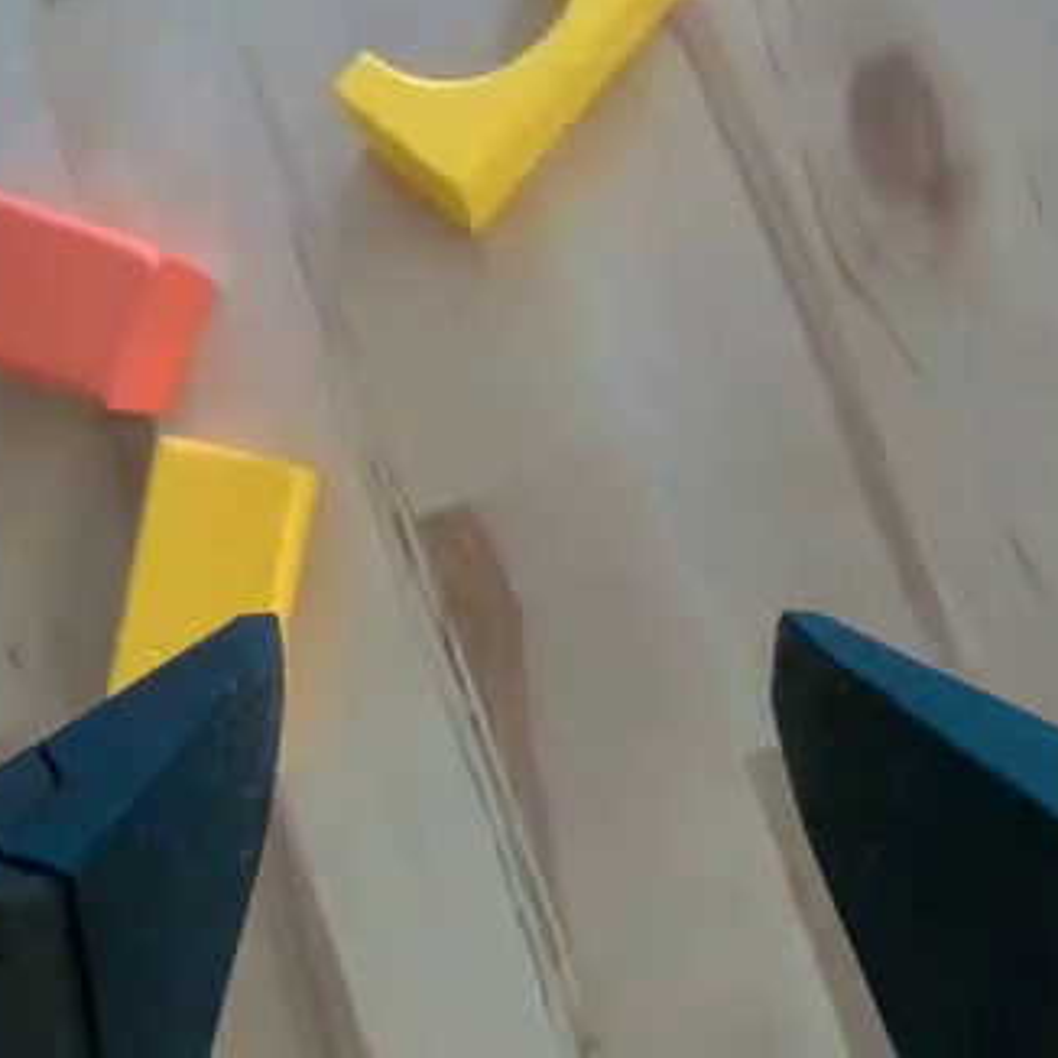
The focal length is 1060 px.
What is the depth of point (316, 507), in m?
0.207
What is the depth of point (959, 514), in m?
0.193
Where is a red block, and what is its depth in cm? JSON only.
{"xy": [14, 277], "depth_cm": 18.3}
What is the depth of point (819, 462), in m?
0.197
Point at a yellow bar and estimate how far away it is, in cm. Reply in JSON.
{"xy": [209, 553], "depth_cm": 19.4}
